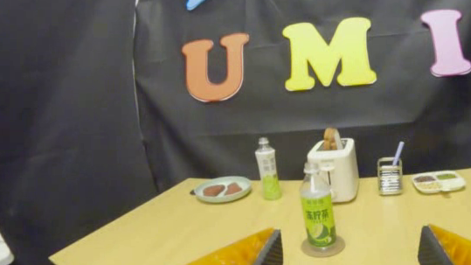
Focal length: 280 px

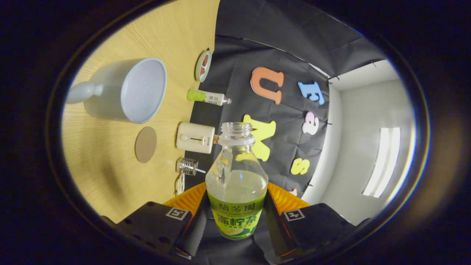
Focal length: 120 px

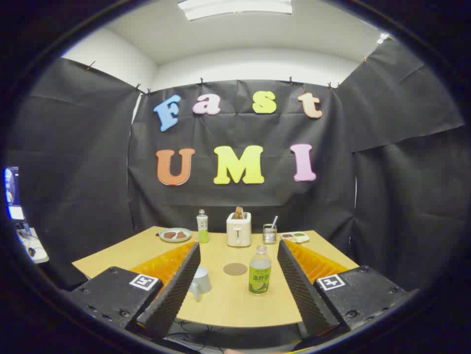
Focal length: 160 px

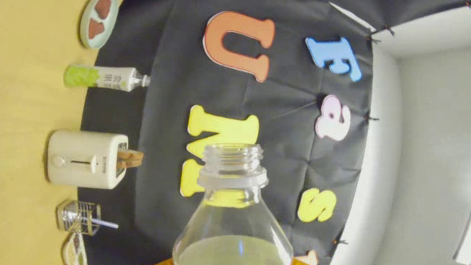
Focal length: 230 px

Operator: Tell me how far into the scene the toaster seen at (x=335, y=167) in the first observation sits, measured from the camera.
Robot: 73.0 centimetres
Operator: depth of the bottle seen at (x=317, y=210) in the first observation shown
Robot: 51.8 centimetres
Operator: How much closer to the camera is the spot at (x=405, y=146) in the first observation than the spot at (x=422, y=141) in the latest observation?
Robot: 37.2 centimetres
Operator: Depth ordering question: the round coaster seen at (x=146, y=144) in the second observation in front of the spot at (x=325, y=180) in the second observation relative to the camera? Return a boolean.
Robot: true
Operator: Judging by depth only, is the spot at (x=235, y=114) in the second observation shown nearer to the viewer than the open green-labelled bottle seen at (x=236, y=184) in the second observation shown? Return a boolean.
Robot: false
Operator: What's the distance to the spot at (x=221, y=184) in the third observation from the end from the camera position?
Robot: 9.7 centimetres
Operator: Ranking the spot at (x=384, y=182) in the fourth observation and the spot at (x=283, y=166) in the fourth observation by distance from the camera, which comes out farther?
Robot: the spot at (x=384, y=182) in the fourth observation
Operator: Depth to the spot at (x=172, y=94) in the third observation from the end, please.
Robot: 34.0 centimetres
